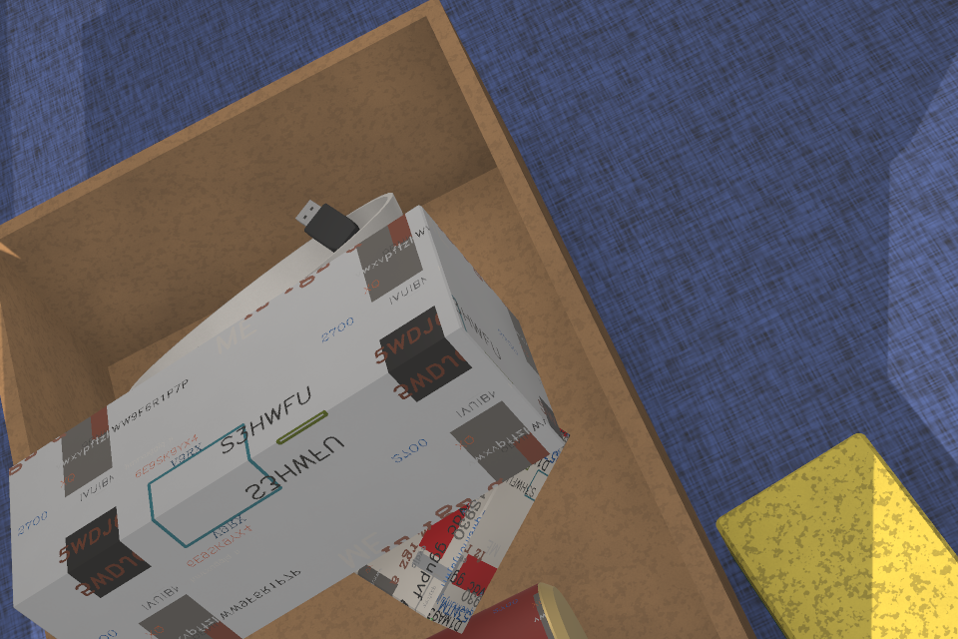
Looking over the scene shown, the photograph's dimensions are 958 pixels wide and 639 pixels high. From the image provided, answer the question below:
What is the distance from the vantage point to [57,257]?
2.976 feet

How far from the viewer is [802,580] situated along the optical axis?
0.738m

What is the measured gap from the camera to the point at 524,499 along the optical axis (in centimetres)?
73.3

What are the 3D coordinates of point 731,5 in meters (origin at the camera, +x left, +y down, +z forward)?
(-0.136, -0.168, 0.967)

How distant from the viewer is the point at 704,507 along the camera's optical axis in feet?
2.652

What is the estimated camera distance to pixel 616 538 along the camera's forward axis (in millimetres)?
812

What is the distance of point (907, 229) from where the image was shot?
852mm

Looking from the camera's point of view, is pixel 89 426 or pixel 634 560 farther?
pixel 634 560

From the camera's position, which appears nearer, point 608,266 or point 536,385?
point 536,385

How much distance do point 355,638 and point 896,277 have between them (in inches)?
11.86

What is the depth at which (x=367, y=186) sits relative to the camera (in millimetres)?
939

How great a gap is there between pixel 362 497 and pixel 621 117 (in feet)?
1.091

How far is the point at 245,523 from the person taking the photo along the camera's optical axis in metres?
0.690

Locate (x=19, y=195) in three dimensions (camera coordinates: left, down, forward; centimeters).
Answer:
(27.6, -7.5, 108.3)

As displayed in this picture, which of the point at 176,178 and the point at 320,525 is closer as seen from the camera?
the point at 320,525

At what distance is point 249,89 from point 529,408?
442 mm

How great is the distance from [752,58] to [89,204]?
348mm
